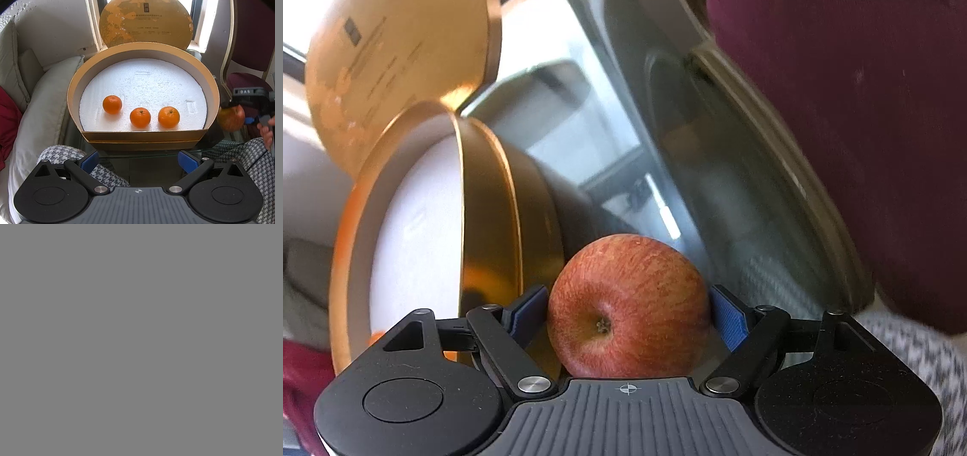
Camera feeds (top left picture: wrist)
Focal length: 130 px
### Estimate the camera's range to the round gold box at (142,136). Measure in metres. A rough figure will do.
I'd say 0.22 metres.

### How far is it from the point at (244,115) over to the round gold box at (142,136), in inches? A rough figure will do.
Just about 9 inches.

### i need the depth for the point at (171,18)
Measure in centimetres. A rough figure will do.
It's about 36 centimetres away.

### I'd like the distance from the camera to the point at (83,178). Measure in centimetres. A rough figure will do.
Its depth is about 7 centimetres.

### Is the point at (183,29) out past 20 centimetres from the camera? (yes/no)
yes

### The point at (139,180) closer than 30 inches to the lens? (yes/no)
yes

